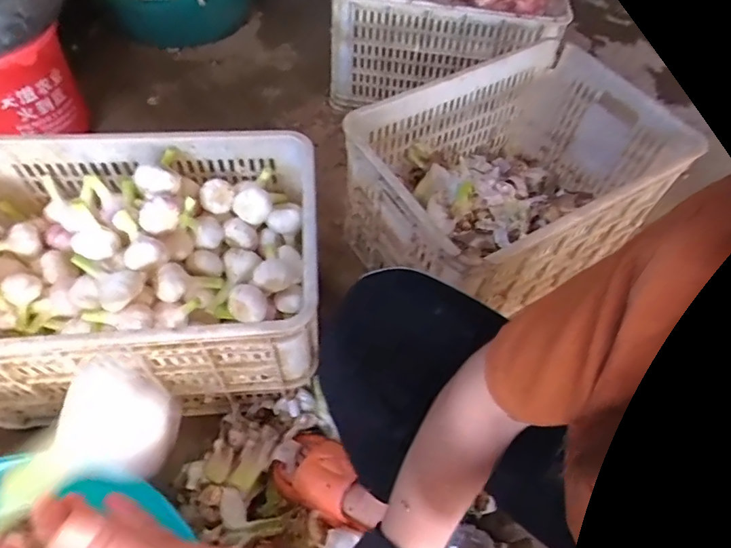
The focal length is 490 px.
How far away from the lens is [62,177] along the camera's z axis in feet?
2.571

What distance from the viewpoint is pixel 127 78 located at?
1.196 m

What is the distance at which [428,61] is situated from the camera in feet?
3.496

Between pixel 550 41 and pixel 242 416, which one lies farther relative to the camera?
pixel 550 41

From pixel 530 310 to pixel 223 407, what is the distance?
60.5 cm

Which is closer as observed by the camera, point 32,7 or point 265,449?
point 265,449

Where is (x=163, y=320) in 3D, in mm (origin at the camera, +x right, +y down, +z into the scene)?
(-287, 66, 688)

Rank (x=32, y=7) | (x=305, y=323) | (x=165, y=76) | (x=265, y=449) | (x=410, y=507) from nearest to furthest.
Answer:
(x=410, y=507) → (x=305, y=323) → (x=265, y=449) → (x=32, y=7) → (x=165, y=76)

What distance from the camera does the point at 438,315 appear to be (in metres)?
0.441

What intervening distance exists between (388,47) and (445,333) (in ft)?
2.762

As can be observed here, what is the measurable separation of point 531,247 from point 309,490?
0.462m

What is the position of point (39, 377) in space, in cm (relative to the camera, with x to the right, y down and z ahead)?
(-42.4, 13.4, 63.1)

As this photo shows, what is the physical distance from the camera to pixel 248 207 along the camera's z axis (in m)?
0.765

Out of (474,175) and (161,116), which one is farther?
(161,116)

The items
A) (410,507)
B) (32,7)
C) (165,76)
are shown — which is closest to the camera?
(410,507)

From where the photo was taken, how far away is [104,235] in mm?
675

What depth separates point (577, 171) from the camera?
1.064m

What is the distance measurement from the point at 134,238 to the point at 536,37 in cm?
83.0

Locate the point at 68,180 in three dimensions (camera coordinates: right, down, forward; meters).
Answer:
(-0.483, -0.153, 0.788)

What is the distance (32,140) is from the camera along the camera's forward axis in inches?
28.63

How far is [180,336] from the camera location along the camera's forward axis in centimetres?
56.6

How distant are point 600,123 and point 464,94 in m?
0.283

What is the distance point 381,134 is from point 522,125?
36.2 cm
